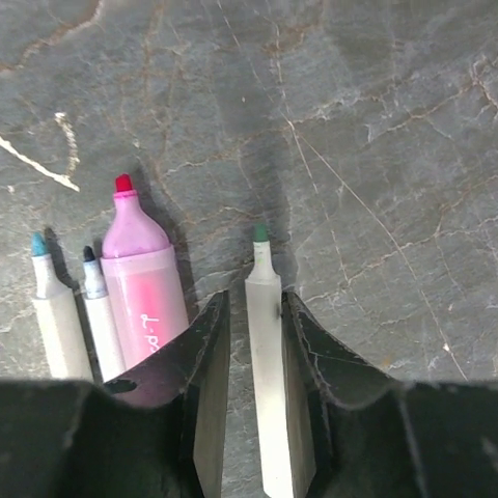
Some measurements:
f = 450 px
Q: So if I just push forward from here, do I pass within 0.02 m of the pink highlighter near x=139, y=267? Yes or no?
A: No
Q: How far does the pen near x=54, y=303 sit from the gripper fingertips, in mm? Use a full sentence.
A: The pen near x=54, y=303 sits 66 mm from the gripper's fingertips.
